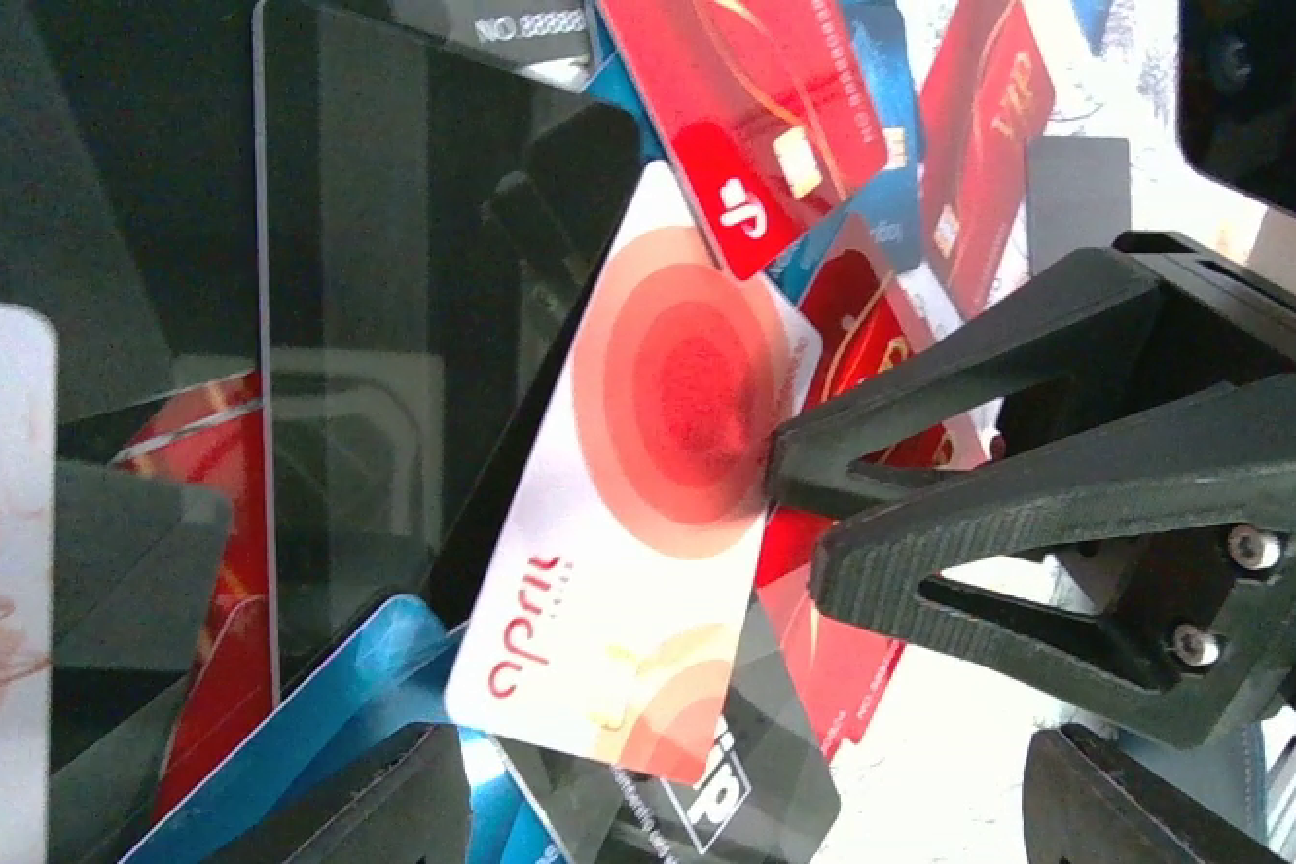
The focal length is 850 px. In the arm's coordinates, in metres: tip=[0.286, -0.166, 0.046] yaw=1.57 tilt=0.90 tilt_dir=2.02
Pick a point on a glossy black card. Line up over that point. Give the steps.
Glossy black card: at (446, 170)
Spot straight below the gripper: (557, 694)
Error right in the picture ≈ -0.013 m
Error up in the picture ≈ 0.071 m
Picture right, in the arm's axes = (cos(yaw), sin(yaw)) = (cos(1.57), sin(1.57)) = (0.001, 1.000)
Picture up, in the arm's axes = (-sin(yaw), cos(yaw)) = (-1.000, 0.001)
Move = error right · picture right + error up · picture up = -0.013 · (0.001, 1.000) + 0.071 · (-1.000, 0.001) = (-0.071, -0.013) m
Goal = tip + move = (0.286, -0.166) + (-0.071, -0.013) = (0.215, -0.179) m
Length of the move = √((-0.071)² + (-0.013)²) = 0.072 m
Lined up before the move (within 0.02 m)? 0.072 ≥ 0.02, so no
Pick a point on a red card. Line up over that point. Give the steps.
Red card: at (744, 67)
Spot straight below the gripper: (557, 694)
Error right in the picture ≈ 0.042 m
Error up in the picture ≈ 0.098 m
Picture right, in the arm's axes = (cos(yaw), sin(yaw)) = (cos(1.57), sin(1.57)) = (0.001, 1.000)
Picture up, in the arm's axes = (-sin(yaw), cos(yaw)) = (-1.000, 0.001)
Move = error right · picture right + error up · picture up = 0.042 · (0.001, 1.000) + 0.098 · (-1.000, 0.001) = (-0.098, 0.042) m
Goal = tip + move = (0.286, -0.166) + (-0.098, 0.042) = (0.188, -0.124) m
Length of the move = √((-0.098)² + 0.042²) = 0.107 m
Lined up before the move (within 0.02 m)? 0.107 ≥ 0.02, so no
